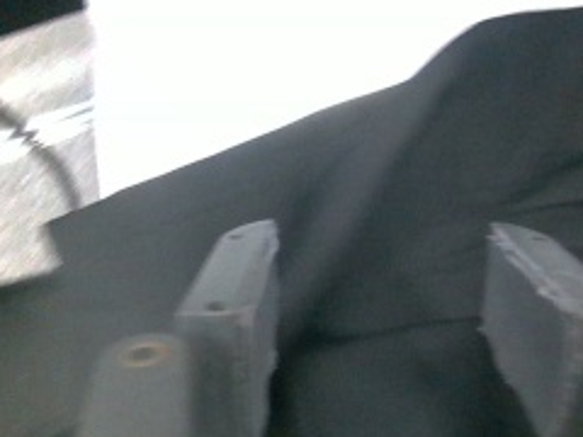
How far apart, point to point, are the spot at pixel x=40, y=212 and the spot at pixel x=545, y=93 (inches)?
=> I'd say 46.4 inches.
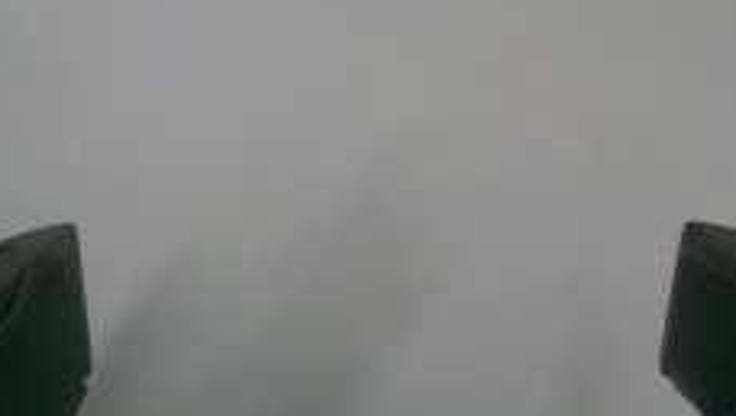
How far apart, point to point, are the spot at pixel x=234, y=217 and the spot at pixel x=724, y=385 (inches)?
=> I'd say 3.5 inches.
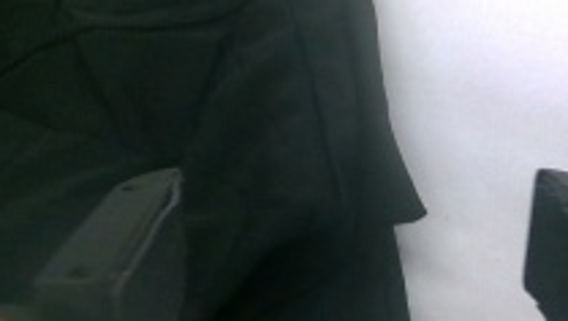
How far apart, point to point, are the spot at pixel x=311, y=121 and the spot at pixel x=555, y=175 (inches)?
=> I'd say 3.4 inches.
